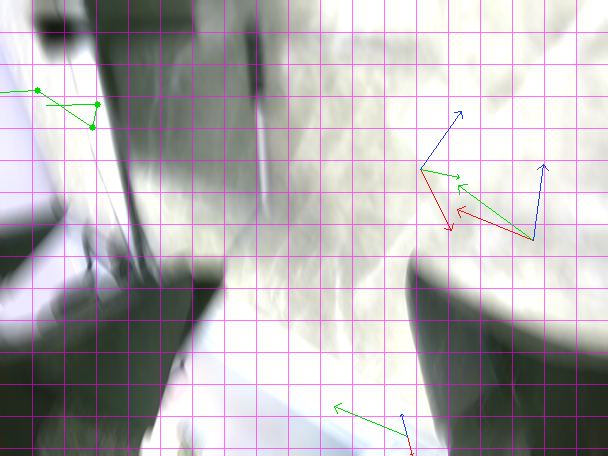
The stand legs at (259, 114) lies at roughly 30.1 centimeters from the camera.
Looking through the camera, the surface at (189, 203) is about 42.2 centimeters away.
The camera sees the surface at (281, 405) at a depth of 49.9 centimeters.
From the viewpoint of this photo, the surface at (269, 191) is 33.6 centimeters away.
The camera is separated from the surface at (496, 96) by 19.9 centimeters.
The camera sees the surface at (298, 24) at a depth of 24.9 centimeters.
